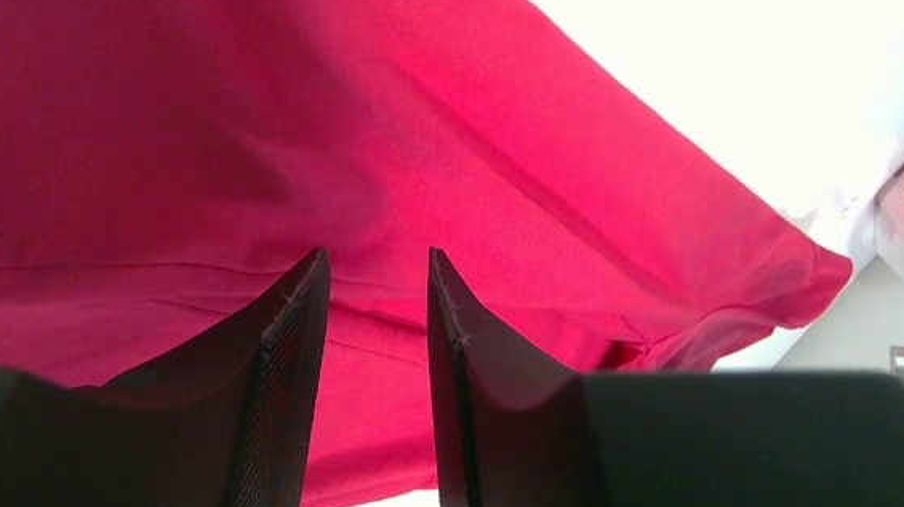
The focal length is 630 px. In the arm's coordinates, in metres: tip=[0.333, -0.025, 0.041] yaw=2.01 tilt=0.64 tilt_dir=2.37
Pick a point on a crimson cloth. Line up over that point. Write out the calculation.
Crimson cloth: pixel (196, 55)
Spot straight below the gripper: (320, 199)
Offset right in the image ≈ -0.024 m
Offset up in the image ≈ 0.048 m
Image right, in the arm's axes = (cos(yaw), sin(yaw)) = (cos(2.01), sin(2.01)) = (-0.425, 0.905)
Image up, in the arm's axes = (-sin(yaw), cos(yaw)) = (-0.905, -0.425)
Move = offset right × image right + offset up × image up = -0.024 × (-0.425, 0.905) + 0.048 × (-0.905, -0.425) = (-0.033, -0.042) m
Goal = tip + move = (0.333, -0.025) + (-0.033, -0.042) = (0.300, -0.067) m
Distance to move = √((-0.033)² + (-0.042)²) = 0.053 m
Lined up already (within 0.02 m)? 0.053 ≥ 0.02, so no
